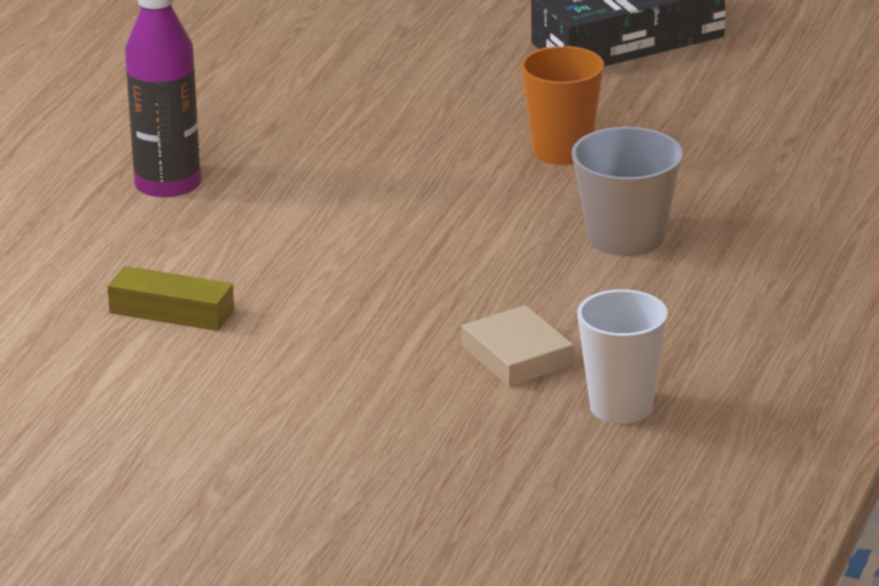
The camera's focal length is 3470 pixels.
* **Euclidean distance the box @ (517,345) to the cup @ (626,188):** 0.19m
* **depth at the box @ (517,345):** 2.72m
* **pixel (129,227) depth from viewpoint:** 2.93m
* **estimated depth of the cup @ (626,188):** 2.83m
* **measured distance pixel (851,355) to pixel (732,352):** 0.09m
* **pixel (638,406) / pixel (552,352) distance:** 0.10m
* **measured distance pixel (129,227) to pixel (180,190):** 0.07m
